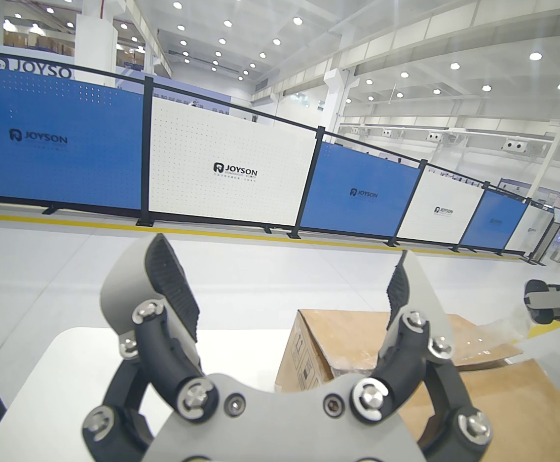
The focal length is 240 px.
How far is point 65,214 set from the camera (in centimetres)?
196.1

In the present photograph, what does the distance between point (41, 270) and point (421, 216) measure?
376.8cm

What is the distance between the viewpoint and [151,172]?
6.499 ft

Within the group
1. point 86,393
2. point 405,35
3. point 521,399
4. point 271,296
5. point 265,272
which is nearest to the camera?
point 521,399

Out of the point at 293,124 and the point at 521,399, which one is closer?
the point at 521,399

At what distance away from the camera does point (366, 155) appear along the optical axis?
2.538 metres

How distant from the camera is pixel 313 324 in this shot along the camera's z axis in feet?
0.970

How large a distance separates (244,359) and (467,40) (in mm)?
10081

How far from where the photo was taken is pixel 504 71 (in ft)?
21.297

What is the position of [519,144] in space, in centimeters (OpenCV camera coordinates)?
(721.4, -263.2, 650.2)

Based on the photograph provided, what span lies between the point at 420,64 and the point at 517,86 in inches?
123.00

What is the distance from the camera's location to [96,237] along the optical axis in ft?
5.774

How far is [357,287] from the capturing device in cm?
194.1

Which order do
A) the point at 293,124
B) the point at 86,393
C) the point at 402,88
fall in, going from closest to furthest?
the point at 86,393, the point at 293,124, the point at 402,88

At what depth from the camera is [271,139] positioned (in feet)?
7.145

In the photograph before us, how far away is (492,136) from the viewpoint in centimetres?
705.5

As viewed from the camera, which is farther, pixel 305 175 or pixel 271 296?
pixel 305 175

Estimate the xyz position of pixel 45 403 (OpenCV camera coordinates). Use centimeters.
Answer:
(-31.0, 22.6, 28.0)

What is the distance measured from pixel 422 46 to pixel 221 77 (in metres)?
7.385

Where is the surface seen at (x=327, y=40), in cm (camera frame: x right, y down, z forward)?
(181.7, -744.3, 908.6)

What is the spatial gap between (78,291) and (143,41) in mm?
11943

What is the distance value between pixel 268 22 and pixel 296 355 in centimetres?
1147.6

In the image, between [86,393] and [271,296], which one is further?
[271,296]
